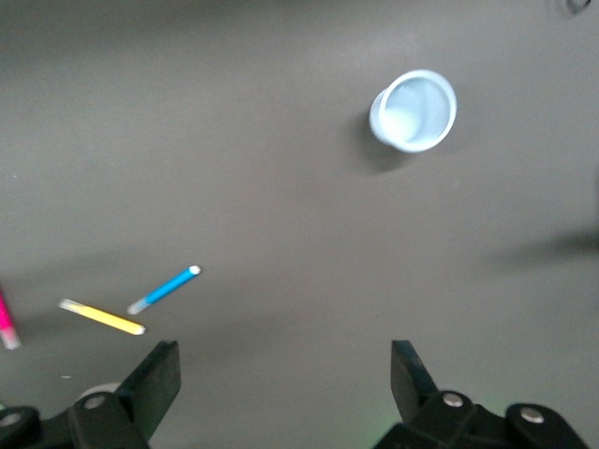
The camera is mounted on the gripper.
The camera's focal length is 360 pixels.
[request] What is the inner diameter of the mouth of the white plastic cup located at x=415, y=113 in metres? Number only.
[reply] 0.082
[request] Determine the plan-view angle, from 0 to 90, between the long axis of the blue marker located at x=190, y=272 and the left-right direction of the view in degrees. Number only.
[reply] 33
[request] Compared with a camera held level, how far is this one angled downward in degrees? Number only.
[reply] 78
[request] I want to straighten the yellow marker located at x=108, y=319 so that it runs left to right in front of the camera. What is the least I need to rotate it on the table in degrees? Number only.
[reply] 20
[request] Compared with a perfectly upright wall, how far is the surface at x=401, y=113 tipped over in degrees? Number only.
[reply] 85
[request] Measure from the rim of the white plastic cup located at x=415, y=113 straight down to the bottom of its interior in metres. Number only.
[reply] 0.097
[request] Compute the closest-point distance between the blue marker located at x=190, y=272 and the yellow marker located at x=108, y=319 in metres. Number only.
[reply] 0.011
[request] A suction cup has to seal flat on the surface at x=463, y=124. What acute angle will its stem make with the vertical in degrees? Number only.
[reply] 0
